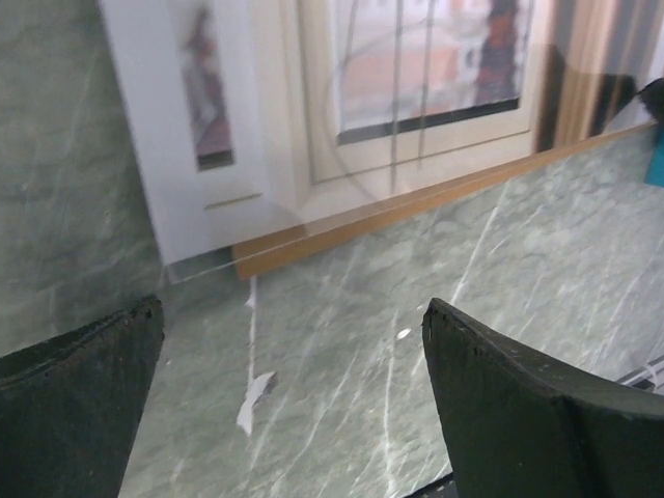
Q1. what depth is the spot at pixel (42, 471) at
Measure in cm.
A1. 8.0 cm

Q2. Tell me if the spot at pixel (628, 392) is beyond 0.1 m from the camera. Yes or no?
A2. no

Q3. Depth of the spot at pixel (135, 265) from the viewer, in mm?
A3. 140 mm

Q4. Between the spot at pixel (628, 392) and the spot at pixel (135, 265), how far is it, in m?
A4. 0.131 m

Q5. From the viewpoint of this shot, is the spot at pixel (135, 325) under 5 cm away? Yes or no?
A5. no

